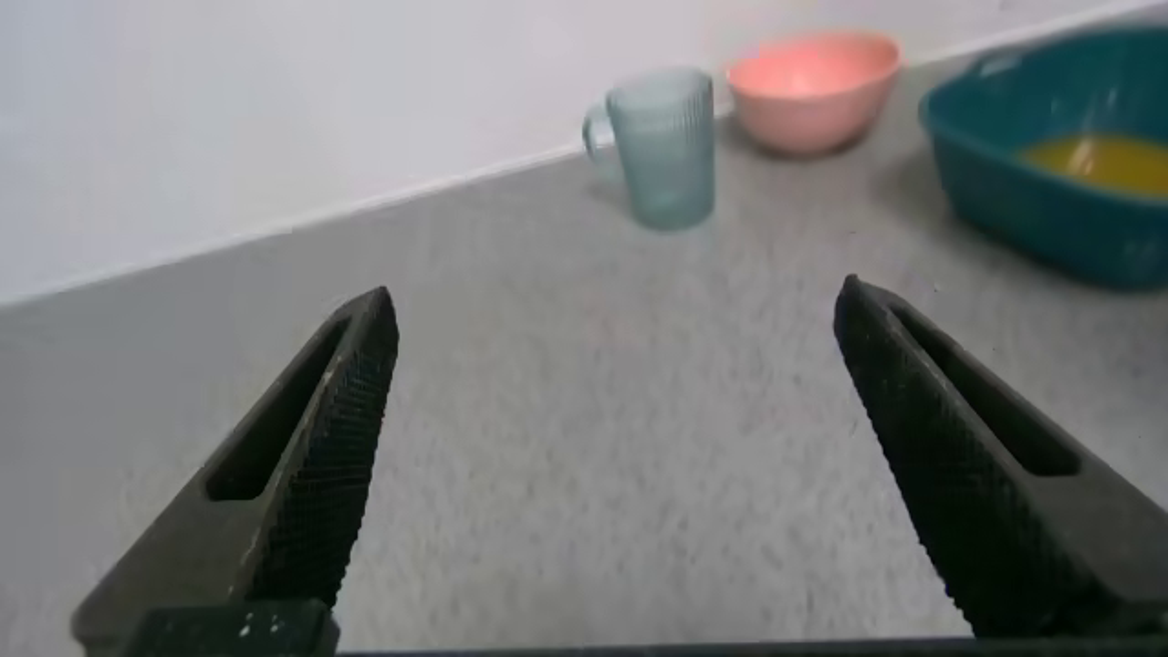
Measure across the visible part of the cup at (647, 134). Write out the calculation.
Physical size ≈ 13.7 cm
Endpoints: (647, 76), (649, 227)
Size in the image = sqrt((649 - 647)^2 + (227 - 76)^2) = 151 px
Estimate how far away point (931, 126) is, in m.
0.387
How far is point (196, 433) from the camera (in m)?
0.449
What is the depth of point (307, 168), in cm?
67.4
